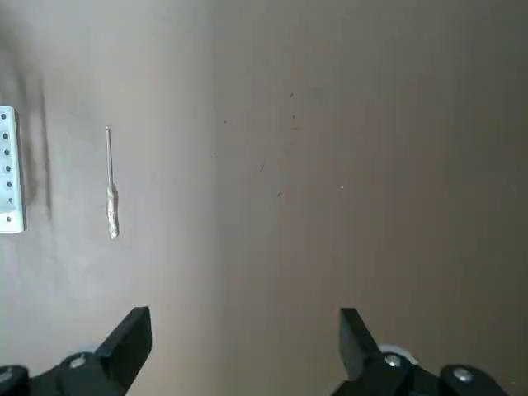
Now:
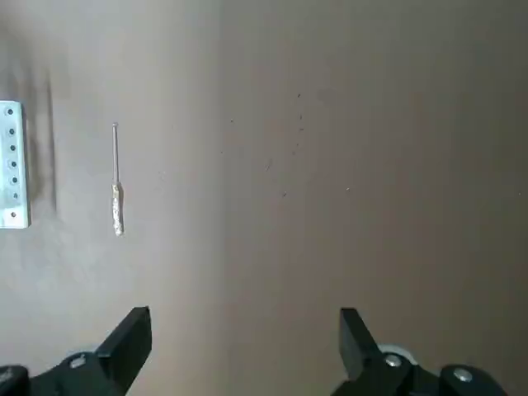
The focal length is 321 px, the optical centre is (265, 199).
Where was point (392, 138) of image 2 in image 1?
[385, 136]
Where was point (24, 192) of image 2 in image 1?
[19, 197]
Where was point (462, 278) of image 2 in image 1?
[458, 275]
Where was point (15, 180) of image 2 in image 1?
[9, 184]
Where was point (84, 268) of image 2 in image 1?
[80, 271]
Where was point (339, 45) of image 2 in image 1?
[331, 44]
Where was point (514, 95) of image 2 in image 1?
[507, 90]
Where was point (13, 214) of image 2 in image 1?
[8, 219]
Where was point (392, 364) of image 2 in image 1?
on the gripper
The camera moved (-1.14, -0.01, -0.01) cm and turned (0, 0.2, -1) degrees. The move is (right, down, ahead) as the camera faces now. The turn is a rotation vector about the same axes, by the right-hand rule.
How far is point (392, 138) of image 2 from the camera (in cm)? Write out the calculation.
In image 1: (385, 136)
Lens distortion: small
Corrected for the turn = (385, 136) rotated by (0, -0.2, 1) degrees = (385, 138)
Shift in x = 385 - 392 = -7 px, too small to triangulate
Depth by eye ≈ 55.6 cm
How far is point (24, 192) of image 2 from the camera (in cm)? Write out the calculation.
In image 1: (19, 197)
Lens distortion: small
Corrected for the turn = (19, 197) rotated by (0, -0.2, 1) degrees = (17, 193)
Shift in x = 17 - 24 = -7 px, too small to triangulate
Depth by eye ≈ 55.0 cm
